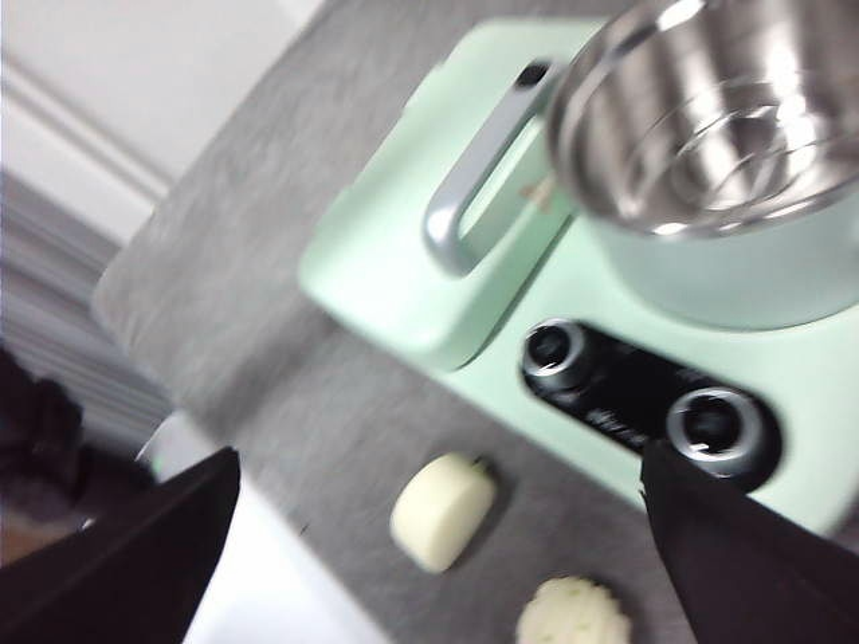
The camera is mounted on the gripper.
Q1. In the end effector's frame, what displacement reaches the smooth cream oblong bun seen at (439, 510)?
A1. left by 0.0 in, then down by 5.9 in, then forward by 6.8 in

